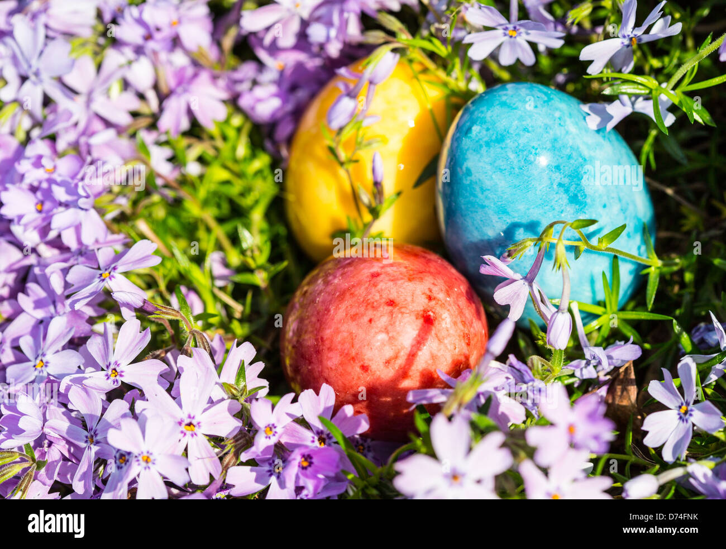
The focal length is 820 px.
open gripper how much for the red easter egg @ (382,331)?
Options: 6.4 centimetres | 2.4 centimetres | 3.9 centimetres
3.9 centimetres
The purple phlox flower @ (198,415) width?
Options: 15.2 centimetres | 8.2 centimetres | 2.4 centimetres | 4.4 centimetres
2.4 centimetres
To pick up the blue easter egg @ (536,189), how wide is it across?
Options: 8.4 centimetres | 4.0 centimetres | 1.9 centimetres
4.0 centimetres
Before the grasp: does the yellow easter egg @ (396,149) fit within a 1.7 centimetres grip aperture?
Options: Yes | No
No
what is distance of the blue easter egg @ (536,189) to the camera
Options: 15.7 centimetres | 9.0 centimetres
15.7 centimetres
Please tell me the depth of the purple phlox flower @ (198,415) as seen from the camera.
Options: 7.6 centimetres | 14.5 centimetres
14.5 centimetres
nearer the camera? the green stem @ (602,249) or the yellow easter egg @ (396,149)
Options: the yellow easter egg | the green stem
the green stem
